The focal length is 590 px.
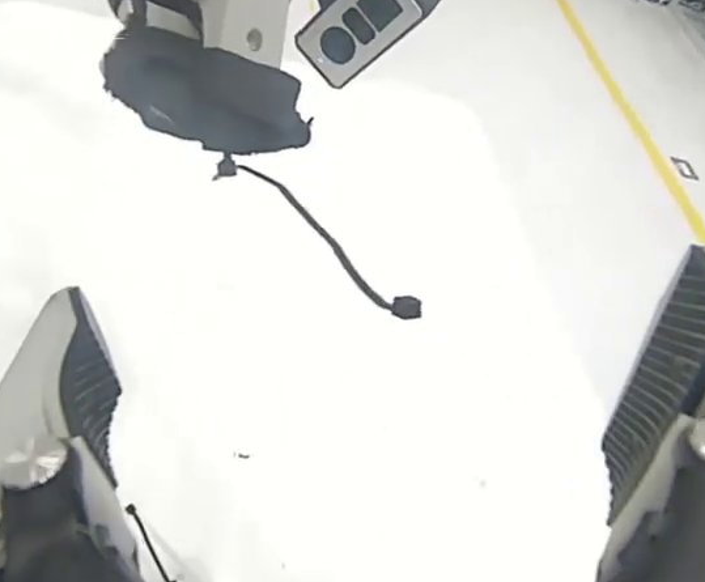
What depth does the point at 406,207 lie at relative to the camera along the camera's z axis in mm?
644

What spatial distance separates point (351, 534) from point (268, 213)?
29.2 cm

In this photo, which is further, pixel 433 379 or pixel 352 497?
pixel 433 379

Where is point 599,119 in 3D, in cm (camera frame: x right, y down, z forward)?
(107.7, -75.3, 243.2)

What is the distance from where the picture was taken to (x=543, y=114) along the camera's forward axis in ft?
7.51

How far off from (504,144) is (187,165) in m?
1.73

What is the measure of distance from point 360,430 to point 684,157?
265.2cm

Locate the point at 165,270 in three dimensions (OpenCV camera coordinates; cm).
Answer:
(-15.5, -2.0, 49.2)

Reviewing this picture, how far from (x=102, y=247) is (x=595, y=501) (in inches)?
19.10

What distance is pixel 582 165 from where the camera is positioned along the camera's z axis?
2.19 m

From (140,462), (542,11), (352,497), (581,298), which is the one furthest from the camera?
(542,11)

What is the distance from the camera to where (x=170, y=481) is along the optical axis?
1.349ft

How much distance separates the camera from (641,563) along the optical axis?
0.07 meters

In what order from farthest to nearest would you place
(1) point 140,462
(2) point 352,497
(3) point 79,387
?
(2) point 352,497 → (1) point 140,462 → (3) point 79,387

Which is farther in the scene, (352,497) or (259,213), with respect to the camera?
(259,213)

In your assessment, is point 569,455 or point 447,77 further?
point 447,77

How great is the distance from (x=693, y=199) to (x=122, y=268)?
2.53 m

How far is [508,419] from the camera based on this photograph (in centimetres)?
54.9

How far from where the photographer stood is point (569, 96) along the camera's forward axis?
245.4cm

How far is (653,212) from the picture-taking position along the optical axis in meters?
2.20

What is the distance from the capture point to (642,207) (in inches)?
86.37

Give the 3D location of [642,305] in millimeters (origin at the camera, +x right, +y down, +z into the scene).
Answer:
(952, 38, 1874)

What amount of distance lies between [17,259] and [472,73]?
2136mm
